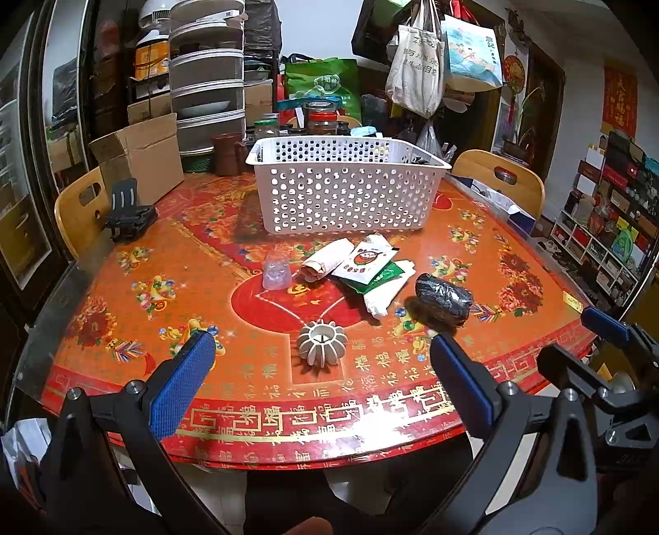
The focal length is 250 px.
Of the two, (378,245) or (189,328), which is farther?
(378,245)

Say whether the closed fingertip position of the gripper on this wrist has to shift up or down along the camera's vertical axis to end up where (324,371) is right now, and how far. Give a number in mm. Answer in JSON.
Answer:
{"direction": "down", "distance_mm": 66}

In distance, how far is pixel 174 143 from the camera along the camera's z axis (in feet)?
1.706

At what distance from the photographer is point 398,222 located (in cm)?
38.1

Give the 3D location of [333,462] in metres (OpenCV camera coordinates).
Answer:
(0.009, 0.156, 0.149)

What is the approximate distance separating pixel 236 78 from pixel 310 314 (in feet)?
2.256

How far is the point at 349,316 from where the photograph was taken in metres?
0.265

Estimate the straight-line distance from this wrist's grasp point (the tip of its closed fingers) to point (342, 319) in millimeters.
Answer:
135

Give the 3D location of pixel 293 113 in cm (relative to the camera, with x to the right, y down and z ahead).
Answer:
(-13.6, -69.6, 105.7)

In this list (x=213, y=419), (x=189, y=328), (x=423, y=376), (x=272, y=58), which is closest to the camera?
(x=213, y=419)

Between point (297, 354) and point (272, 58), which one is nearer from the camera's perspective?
point (297, 354)

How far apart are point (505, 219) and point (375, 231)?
366 mm

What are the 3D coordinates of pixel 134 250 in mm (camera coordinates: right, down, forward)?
(-319, -17, 345)

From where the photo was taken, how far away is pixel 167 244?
0.360 meters

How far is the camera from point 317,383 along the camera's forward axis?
0.203 meters

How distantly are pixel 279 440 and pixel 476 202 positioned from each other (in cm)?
64.5

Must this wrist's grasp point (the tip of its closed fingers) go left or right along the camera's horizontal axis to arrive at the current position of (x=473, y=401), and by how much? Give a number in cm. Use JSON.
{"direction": "right", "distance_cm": 5.1}

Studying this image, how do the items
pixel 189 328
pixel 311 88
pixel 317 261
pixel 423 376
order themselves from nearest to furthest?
1. pixel 423 376
2. pixel 189 328
3. pixel 317 261
4. pixel 311 88

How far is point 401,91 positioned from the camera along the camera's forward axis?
0.823 metres

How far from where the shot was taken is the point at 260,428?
0.166m

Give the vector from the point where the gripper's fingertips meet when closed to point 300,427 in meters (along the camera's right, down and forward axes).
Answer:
(-0.017, 0.098, 0.039)

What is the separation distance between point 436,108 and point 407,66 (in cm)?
20.8

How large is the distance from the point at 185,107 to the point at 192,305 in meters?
0.622

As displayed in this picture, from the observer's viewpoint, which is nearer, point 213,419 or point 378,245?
point 213,419

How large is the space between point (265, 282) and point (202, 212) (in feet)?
0.841

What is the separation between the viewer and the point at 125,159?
0.360 m

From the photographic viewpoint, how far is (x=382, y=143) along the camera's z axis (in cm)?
47.8
